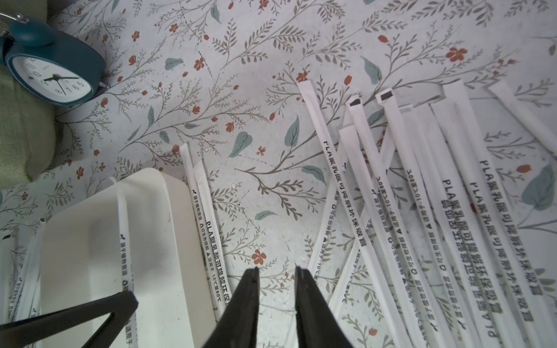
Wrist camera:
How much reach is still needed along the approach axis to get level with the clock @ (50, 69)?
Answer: ~22.3cm
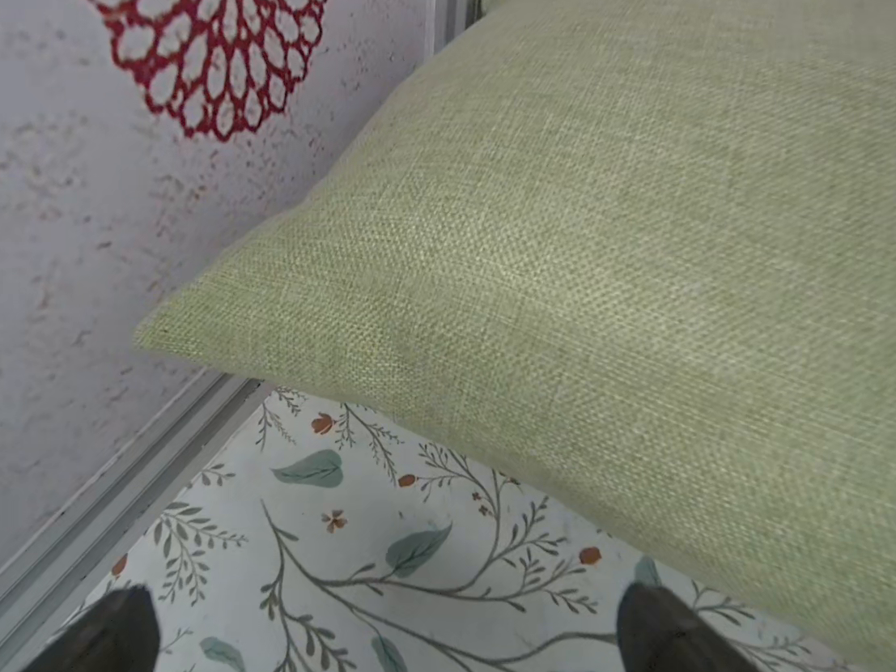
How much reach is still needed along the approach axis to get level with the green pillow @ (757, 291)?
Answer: ~7.5cm
